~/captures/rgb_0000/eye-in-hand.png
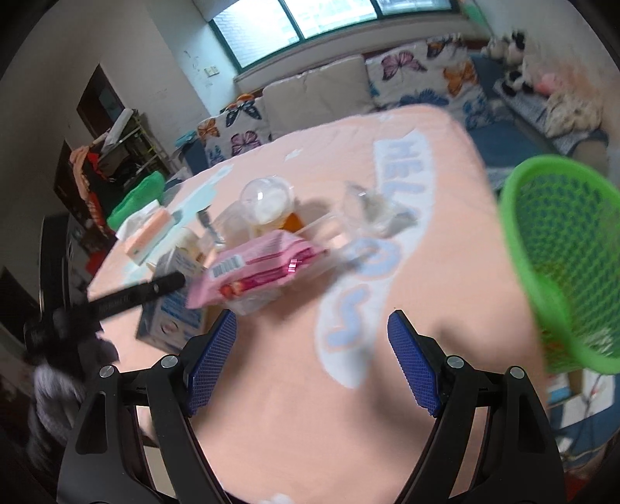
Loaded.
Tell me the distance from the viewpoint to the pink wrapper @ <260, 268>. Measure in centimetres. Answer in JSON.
{"result_cm": 19.0}
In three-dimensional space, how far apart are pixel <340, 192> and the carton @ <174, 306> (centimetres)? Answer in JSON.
{"result_cm": 24.8}
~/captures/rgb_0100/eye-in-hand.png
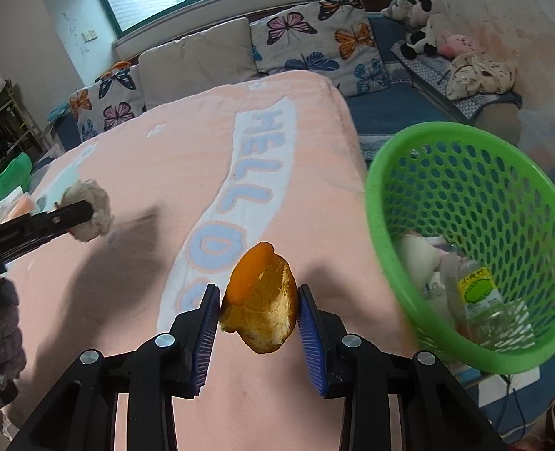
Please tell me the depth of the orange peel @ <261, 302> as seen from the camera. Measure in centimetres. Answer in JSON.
{"result_cm": 10.8}
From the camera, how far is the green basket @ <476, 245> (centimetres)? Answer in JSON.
{"result_cm": 31.5}
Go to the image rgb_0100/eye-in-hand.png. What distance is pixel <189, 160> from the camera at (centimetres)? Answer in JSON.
{"result_cm": 32.6}
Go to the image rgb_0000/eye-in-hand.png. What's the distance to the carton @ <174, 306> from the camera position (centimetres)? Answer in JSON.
{"result_cm": 20.3}
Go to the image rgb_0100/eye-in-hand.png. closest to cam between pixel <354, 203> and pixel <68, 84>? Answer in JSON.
{"result": "pixel <354, 203>"}
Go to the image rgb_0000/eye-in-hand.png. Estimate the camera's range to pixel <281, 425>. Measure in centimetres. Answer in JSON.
{"result_cm": 14.8}
